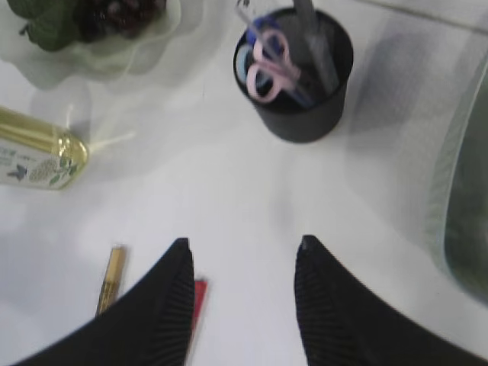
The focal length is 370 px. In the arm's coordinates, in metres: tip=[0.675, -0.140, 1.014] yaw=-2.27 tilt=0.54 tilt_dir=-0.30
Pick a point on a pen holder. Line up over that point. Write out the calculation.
Pen holder: pixel (295, 123)
Going straight down, the gripper lands at: (292, 212)
Offset right in the image ~ 0.008 m
Offset up in the image ~ 0.068 m
Image right, in the arm's axes = (cos(yaw), sin(yaw)) = (cos(-2.27), sin(-2.27)) = (-0.644, -0.765)
Image up, in the arm's axes = (-sin(yaw), cos(yaw)) = (0.765, -0.644)
Move = offset right * image right + offset up * image up = 0.008 * (-0.644, -0.765) + 0.068 * (0.765, -0.644) = (0.047, -0.050) m
Goal = tip + move = (0.675, -0.140) + (0.047, -0.050) = (0.722, -0.190) m
Distance to move = sqrt(0.047**2 + (-0.050)**2) = 0.069 m
Lined up before moving (within 0.02 m)? 0.069 >= 0.02, so no
